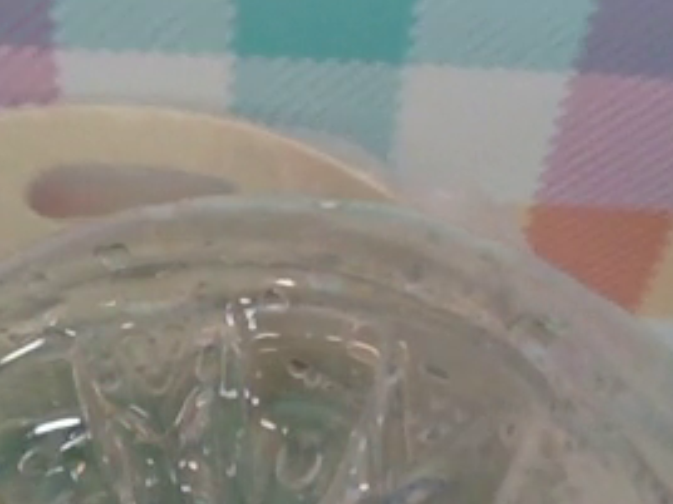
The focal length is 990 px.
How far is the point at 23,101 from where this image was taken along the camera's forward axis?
499 millimetres

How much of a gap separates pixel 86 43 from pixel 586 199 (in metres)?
0.289

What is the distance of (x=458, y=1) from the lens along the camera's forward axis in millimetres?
480

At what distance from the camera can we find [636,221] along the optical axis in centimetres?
58.4

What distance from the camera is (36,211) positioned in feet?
1.281

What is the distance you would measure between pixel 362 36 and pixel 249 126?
0.141 metres

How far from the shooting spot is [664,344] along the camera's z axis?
655 millimetres

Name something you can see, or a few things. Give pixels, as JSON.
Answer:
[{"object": "clear plastic bottle", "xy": [232, 485]}]

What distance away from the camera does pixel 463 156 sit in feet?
1.783

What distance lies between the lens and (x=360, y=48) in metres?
0.493

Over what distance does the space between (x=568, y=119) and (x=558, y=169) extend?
33mm

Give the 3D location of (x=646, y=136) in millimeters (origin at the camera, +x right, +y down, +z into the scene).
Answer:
(168, -63, 543)

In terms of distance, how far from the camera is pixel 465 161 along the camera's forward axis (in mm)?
546

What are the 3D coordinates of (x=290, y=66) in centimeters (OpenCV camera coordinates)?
(-2.4, -9.3, 49.7)
